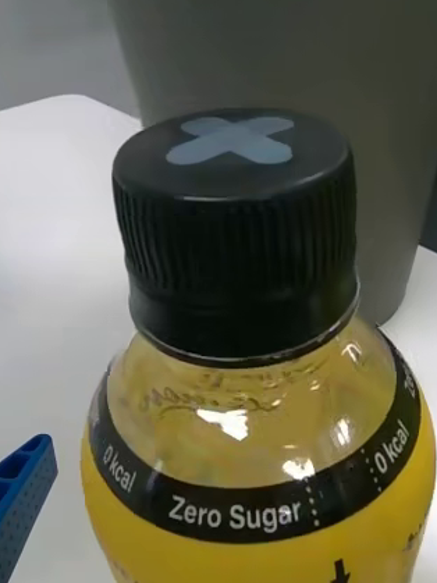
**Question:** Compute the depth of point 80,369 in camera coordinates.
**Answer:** approx. 13.4 inches

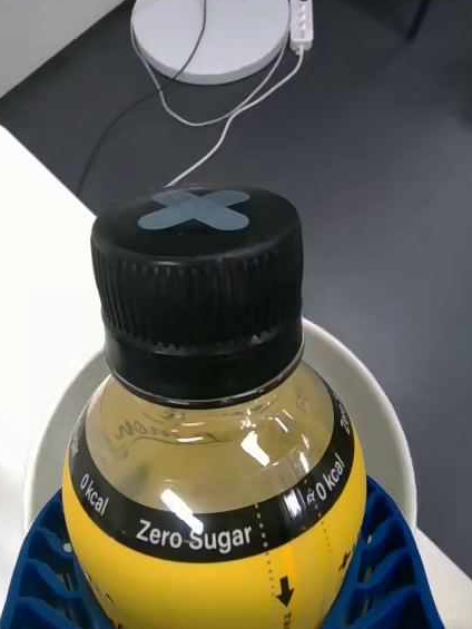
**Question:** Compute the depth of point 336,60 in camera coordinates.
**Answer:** approx. 61.1 inches

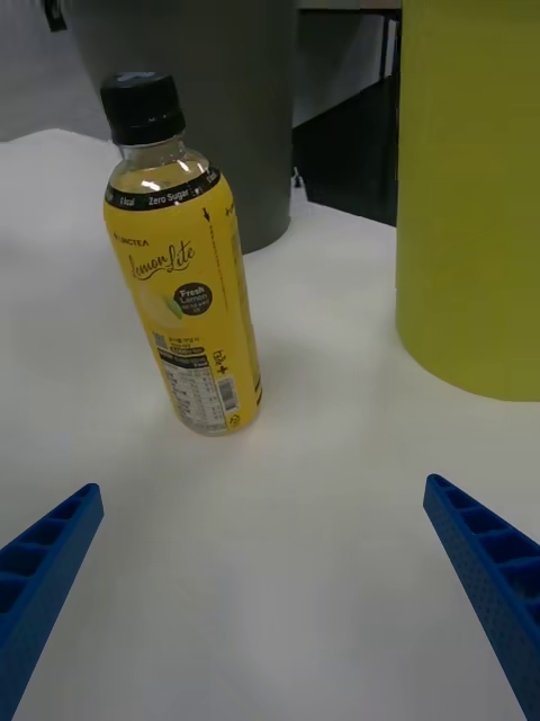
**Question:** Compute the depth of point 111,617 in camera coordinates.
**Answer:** approx. 8.9 inches

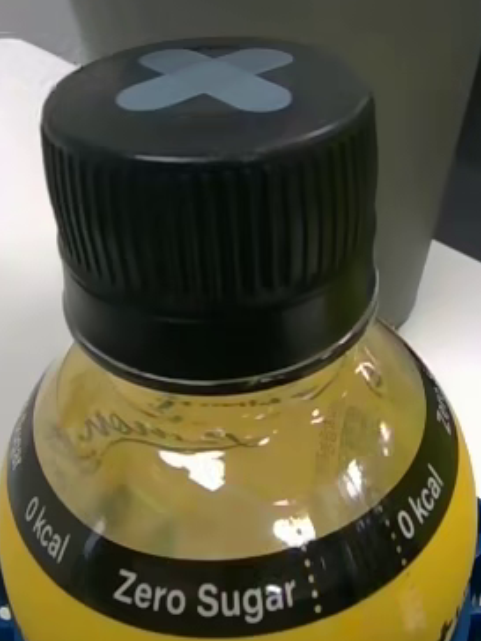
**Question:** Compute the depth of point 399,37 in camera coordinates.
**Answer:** approx. 9.2 inches

